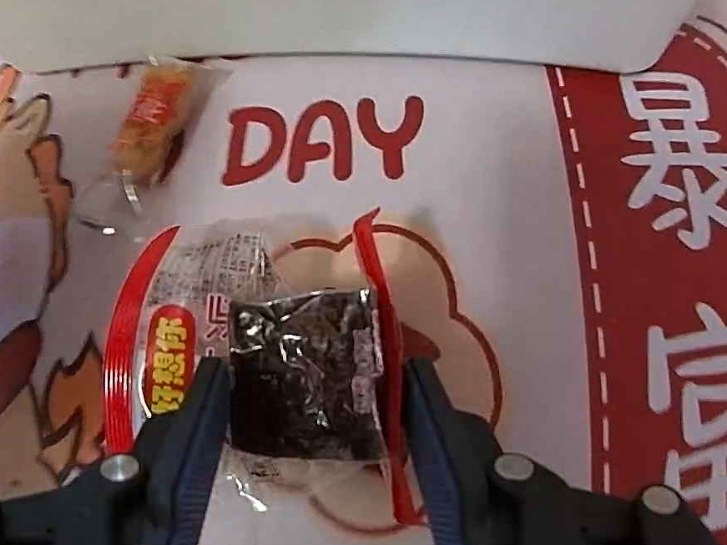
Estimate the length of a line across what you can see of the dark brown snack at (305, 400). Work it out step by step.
Actual size ≈ 3.9 cm
Endpoints: (302, 294), (308, 458)
Size in pixels = sqrt((308 - 302)^2 + (458 - 294)^2) = 164 px
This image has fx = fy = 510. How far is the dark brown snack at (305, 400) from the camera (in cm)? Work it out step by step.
Depth = focal length * actual size / size in pixels = 510 * 3.9 / 164 = 12.1 cm
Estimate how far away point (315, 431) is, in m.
0.111
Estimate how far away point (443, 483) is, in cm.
8.1
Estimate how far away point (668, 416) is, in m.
0.116
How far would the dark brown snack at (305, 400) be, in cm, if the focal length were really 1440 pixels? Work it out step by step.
Depth = focal length * actual size / size in pixels = 1440 * 3.9 / 164 = 34.2 cm
